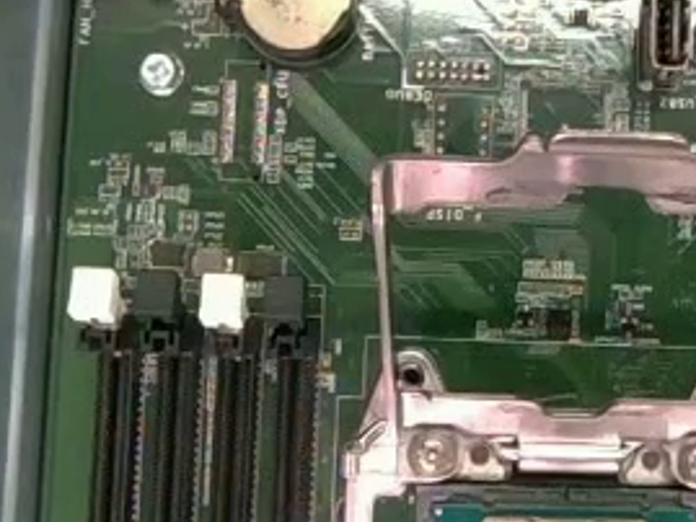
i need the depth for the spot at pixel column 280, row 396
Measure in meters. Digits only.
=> 0.181
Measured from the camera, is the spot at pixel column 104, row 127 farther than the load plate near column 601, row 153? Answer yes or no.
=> yes
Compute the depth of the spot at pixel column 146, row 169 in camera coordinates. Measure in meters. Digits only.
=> 0.189
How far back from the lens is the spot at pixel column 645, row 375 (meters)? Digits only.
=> 0.176
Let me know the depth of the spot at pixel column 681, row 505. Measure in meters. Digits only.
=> 0.170
